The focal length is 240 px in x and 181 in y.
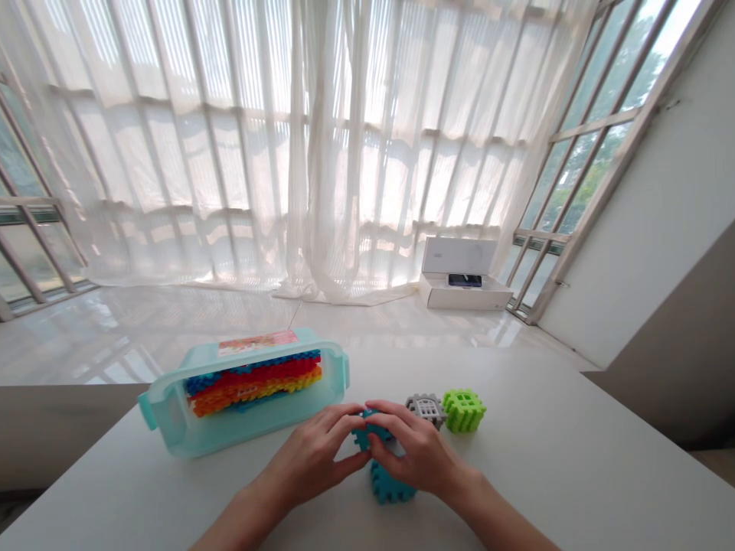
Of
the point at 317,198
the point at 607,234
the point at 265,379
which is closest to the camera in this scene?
the point at 265,379

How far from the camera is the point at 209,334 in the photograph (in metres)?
1.299

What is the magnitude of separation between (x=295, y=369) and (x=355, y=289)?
28.98 inches

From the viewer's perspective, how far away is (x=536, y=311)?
910mm

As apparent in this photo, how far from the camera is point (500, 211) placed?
105.7 cm

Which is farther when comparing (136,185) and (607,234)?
(136,185)

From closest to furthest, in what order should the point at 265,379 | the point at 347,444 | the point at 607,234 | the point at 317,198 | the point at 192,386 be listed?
the point at 347,444 < the point at 192,386 < the point at 265,379 < the point at 607,234 < the point at 317,198

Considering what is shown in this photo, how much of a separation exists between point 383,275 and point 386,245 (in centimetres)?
20.7

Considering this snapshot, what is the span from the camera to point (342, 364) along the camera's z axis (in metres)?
0.403

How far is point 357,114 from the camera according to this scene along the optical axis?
76.8 cm

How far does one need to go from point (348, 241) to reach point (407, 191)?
0.355m

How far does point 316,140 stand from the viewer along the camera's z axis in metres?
0.821

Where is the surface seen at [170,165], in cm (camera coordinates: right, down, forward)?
(-68.7, -50.7, 89.0)

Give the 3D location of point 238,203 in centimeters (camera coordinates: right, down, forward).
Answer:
(-50.0, -36.7, 97.2)

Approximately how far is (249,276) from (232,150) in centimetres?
63.9

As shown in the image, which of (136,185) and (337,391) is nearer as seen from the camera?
(337,391)

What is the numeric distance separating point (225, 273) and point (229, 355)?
0.908 metres

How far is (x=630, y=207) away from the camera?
62.2 centimetres

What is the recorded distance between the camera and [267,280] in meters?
1.117

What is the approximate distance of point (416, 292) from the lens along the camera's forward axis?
1202 millimetres

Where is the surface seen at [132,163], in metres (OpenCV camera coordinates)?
(-0.802, -0.504, 0.877)

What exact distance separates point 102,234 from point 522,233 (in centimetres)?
170.3
